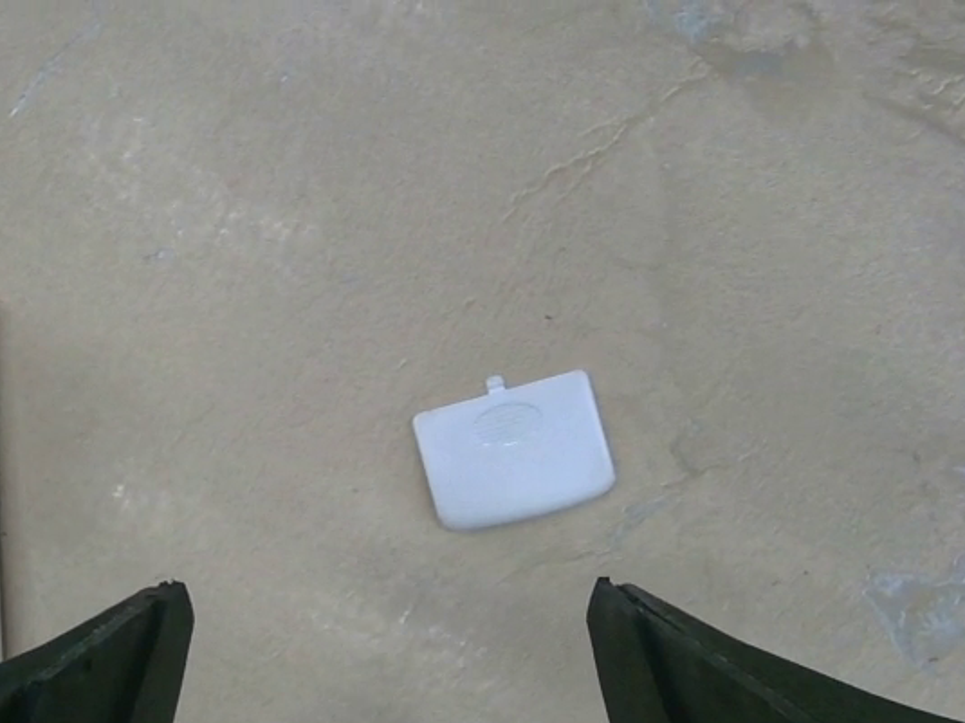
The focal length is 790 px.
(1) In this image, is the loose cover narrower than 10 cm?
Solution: yes
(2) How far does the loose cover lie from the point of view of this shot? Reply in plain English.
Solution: It's about 21.1 cm away.
